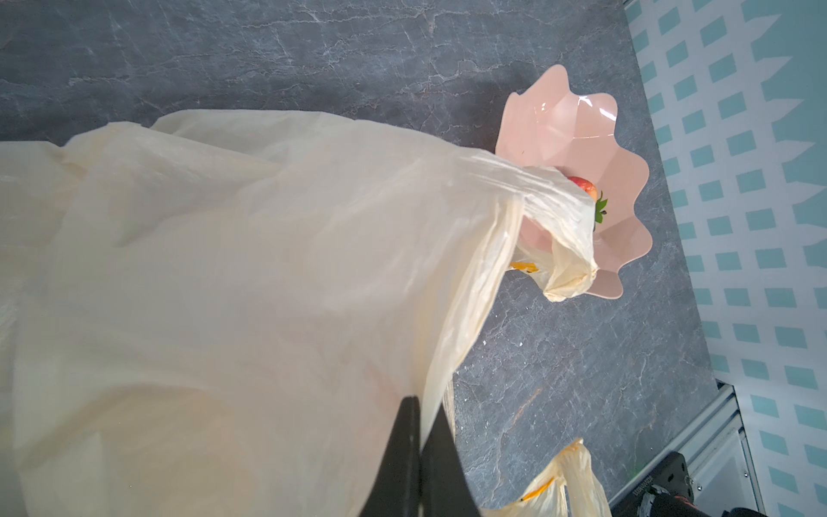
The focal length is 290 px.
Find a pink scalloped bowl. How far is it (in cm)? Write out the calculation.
Location: (560, 135)
Opposite edges: (529, 87), (641, 256)
Size in the image = √((641 − 529)² + (256 − 87)²) = 203 px
Real size ≈ 24.4 cm
Depth = focal length × real size ÷ size in the image = 290 × 24.4 ÷ 203 = 34.9 cm
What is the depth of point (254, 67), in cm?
26.1
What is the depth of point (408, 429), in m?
0.077
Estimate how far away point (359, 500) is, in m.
0.223
